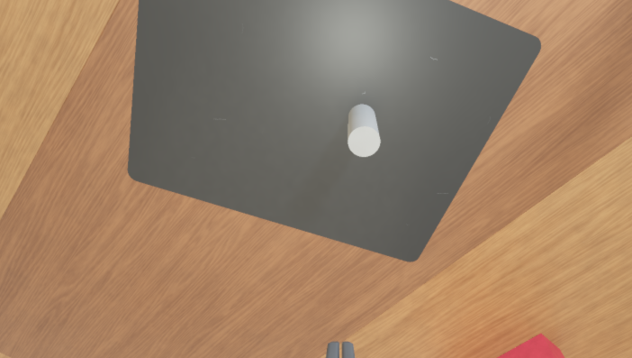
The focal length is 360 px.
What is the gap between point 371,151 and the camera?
1.148 feet

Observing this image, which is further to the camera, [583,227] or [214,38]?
[583,227]

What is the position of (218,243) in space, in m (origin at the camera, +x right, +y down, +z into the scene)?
(-0.135, 0.090, 0.513)

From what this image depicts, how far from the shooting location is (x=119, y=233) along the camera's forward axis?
51.8cm

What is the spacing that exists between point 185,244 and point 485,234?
1.357 ft

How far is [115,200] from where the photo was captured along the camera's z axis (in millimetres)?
493

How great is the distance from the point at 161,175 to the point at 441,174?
34.9cm

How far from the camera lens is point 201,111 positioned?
427 millimetres

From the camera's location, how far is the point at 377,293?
20.99 inches

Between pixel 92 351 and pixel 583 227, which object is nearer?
pixel 92 351

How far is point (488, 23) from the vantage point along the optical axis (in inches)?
14.10

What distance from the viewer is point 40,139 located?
3.891ft

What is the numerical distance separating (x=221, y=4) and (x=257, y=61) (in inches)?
2.39

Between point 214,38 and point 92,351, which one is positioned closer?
point 214,38

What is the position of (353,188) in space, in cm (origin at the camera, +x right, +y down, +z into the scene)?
(4.8, 1.3, 45.5)

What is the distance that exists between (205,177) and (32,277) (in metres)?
0.340

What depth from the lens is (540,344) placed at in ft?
4.505
